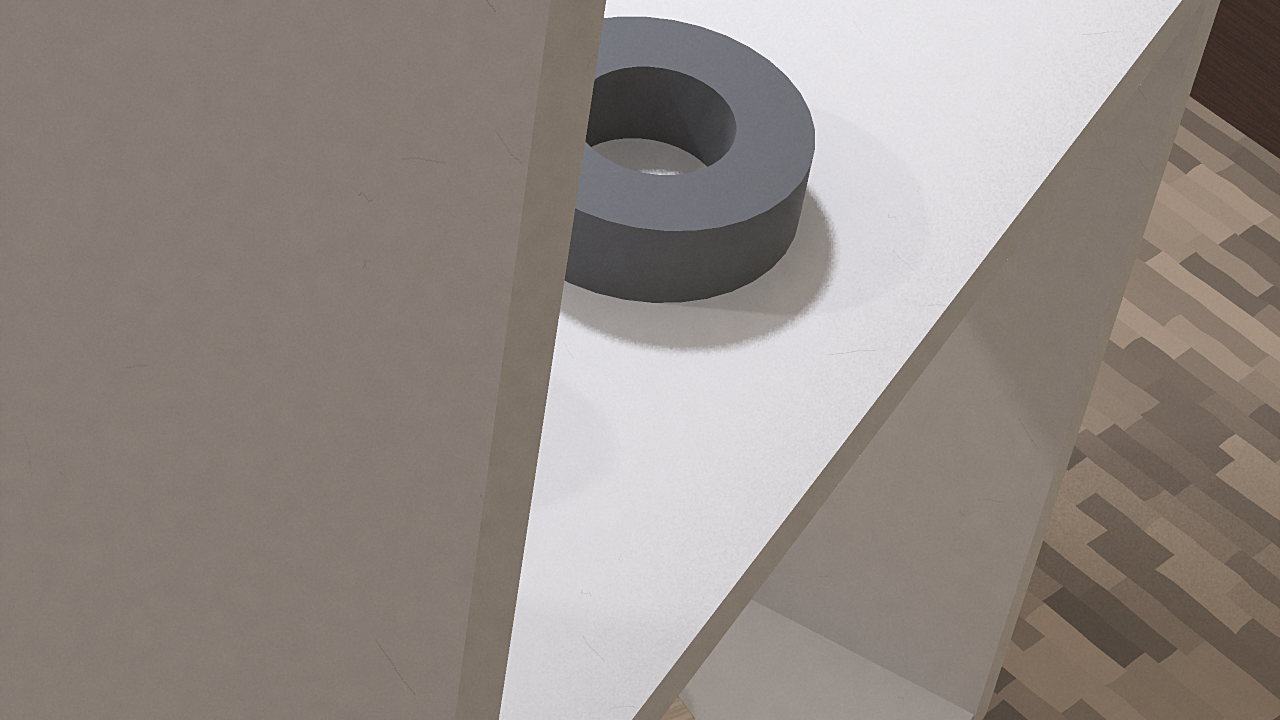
Question: Between pixel [1009, 517] and pixel [261, 224], which is further from where the shot was taken?
Answer: The farther one is pixel [1009, 517].

Question: If I'm looking through this camera, how far away is pixel [441, 517]?
Answer: About 40.2 cm from the camera.

Question: Of pixel [1028, 306] and pixel [816, 135], which is a longer way from the camera?
Answer: Pixel [1028, 306].

Question: Looking at this photo, what's the depth of pixel [1057, 511]?
Answer: Maybe 97.8 cm.

Question: Is pixel [815, 358] more distant from the camera than 80 cm?
Answer: no

